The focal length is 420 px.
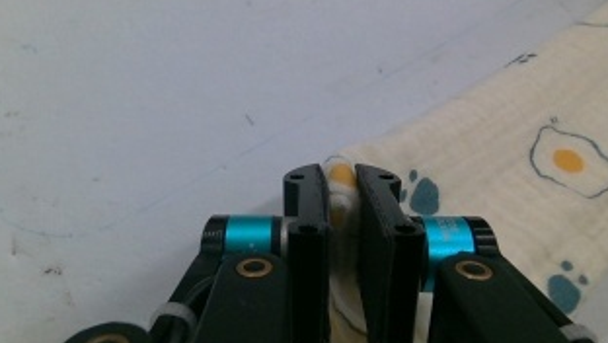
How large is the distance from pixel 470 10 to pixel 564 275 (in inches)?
5.97

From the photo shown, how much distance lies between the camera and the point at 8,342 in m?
0.115

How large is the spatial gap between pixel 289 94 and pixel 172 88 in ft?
0.155

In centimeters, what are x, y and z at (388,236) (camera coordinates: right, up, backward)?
(1.5, -1.2, -7.6)

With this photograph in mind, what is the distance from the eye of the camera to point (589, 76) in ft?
0.623

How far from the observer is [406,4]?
0.219m

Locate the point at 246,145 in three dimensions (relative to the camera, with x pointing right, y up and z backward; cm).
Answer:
(-2.2, 1.0, -16.0)

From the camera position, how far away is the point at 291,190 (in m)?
0.095

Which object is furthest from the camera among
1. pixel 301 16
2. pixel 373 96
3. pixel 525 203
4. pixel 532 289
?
pixel 301 16

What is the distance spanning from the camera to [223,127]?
0.163m

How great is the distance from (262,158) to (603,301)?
0.126 metres

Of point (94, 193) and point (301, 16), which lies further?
point (301, 16)

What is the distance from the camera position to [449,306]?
0.067 meters

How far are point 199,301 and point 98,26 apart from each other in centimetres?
15.8

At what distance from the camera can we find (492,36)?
214mm

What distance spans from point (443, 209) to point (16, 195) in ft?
0.455

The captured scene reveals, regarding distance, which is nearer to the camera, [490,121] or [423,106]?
[490,121]

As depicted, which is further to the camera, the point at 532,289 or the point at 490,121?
the point at 490,121

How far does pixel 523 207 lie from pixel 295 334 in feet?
0.296

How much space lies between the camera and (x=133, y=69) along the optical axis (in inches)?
6.81

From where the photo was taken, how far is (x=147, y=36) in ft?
0.604

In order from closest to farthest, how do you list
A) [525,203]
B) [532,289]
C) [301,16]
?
[532,289] → [525,203] → [301,16]

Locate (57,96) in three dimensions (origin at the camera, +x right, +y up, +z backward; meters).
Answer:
(-0.095, 0.029, -0.161)
